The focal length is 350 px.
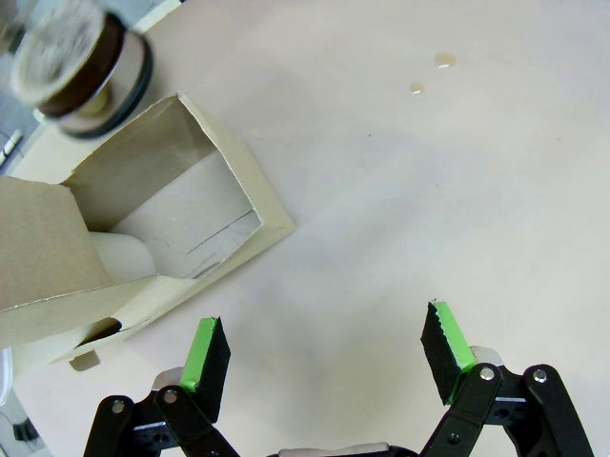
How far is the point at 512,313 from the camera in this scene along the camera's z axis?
21.5 cm

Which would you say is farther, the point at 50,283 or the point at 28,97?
the point at 28,97

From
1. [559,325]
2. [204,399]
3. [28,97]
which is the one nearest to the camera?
[204,399]

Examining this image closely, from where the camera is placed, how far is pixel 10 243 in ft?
0.34

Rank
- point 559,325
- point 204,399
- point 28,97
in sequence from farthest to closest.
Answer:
point 559,325, point 28,97, point 204,399

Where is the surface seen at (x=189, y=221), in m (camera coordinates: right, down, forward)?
(-0.088, -0.009, 0.254)

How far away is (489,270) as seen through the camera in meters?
0.22

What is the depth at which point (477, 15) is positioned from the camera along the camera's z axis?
0.23 meters

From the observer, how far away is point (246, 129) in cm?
25.2

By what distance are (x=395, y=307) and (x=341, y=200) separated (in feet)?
0.27

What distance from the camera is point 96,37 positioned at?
0.16 m

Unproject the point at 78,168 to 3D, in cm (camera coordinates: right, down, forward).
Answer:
(-13.0, -3.8, 16.7)

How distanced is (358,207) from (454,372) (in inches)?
6.05

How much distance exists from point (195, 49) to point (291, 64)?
0.297 feet

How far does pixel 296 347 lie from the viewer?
237 millimetres

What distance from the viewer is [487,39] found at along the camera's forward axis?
227 millimetres

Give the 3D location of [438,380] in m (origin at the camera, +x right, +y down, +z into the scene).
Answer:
(0.047, 0.052, 0.109)

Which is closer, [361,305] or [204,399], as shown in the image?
[204,399]

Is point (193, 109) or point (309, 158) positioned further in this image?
point (309, 158)

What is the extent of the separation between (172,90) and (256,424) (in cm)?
28.1

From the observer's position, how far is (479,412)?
0.07 meters

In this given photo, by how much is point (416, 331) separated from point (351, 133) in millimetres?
147

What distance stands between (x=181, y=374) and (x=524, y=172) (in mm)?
252
